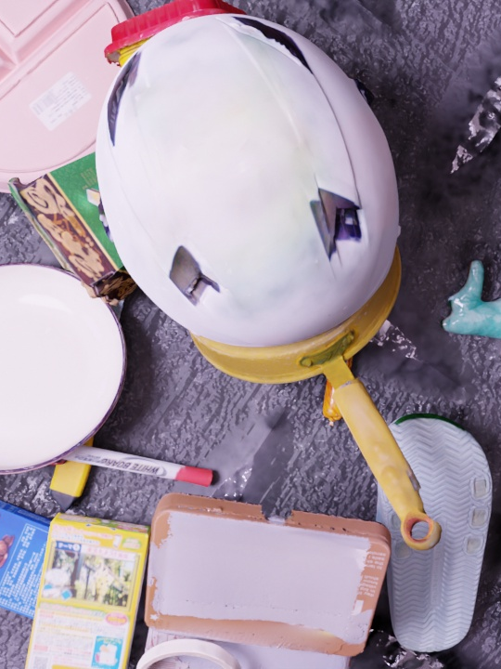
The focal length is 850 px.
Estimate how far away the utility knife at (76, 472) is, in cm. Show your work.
Edge pixels: (122, 304), (54, 500)
Actual size across the line of sight: about 19.1 cm
Size in pixels = sqrt((122 - 54)^2 + (500 - 304)^2) = 207 px
Distance = focal length * actual size / size in pixels = 850 * 19.1 / 207 = 78.4 cm
